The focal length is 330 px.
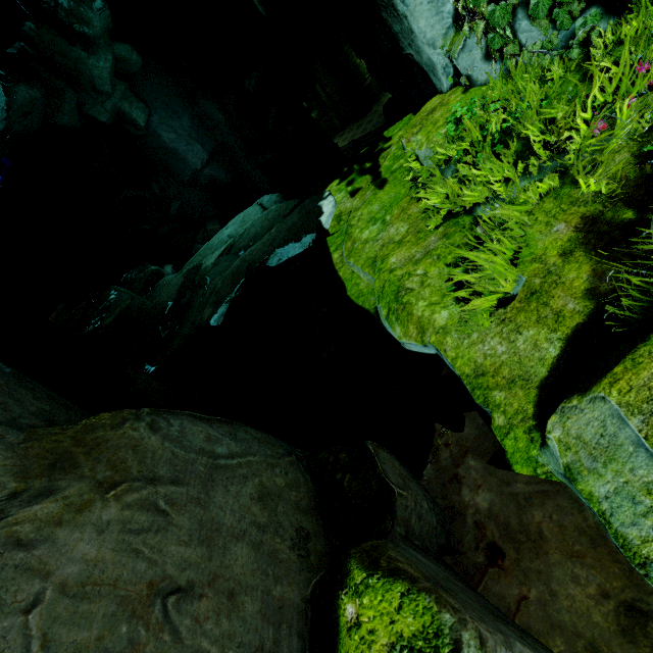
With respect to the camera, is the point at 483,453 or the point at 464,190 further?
the point at 464,190

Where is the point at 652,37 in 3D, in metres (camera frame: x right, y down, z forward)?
(2.80, -2.48, 2.80)

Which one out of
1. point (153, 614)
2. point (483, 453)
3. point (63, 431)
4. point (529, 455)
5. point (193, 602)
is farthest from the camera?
point (483, 453)

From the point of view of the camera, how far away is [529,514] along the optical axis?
2.05 m

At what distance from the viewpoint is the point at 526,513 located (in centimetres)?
207

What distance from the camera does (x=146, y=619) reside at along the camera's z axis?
1189 mm

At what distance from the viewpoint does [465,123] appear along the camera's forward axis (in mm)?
3668

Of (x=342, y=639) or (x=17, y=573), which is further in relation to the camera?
(x=342, y=639)

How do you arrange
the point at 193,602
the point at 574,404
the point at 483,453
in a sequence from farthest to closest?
the point at 483,453
the point at 574,404
the point at 193,602

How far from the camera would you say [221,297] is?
8719 mm

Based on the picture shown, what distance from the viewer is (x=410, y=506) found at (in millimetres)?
2133

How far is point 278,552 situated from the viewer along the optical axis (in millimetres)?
1765

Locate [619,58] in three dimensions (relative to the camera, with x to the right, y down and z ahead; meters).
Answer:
(2.44, -2.23, 2.71)

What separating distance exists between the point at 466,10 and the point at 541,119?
1741mm

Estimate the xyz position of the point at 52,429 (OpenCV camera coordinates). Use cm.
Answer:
(-142, 53, 169)

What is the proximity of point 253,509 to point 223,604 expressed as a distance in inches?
20.0

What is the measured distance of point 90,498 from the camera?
1383 millimetres

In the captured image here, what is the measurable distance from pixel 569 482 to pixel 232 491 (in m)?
1.98

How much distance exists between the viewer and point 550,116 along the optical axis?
9.65 feet

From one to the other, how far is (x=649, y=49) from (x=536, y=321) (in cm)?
226

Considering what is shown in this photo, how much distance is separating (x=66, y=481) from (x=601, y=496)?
8.44ft

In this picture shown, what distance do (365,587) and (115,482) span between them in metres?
1.18

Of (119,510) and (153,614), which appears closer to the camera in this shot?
(153,614)
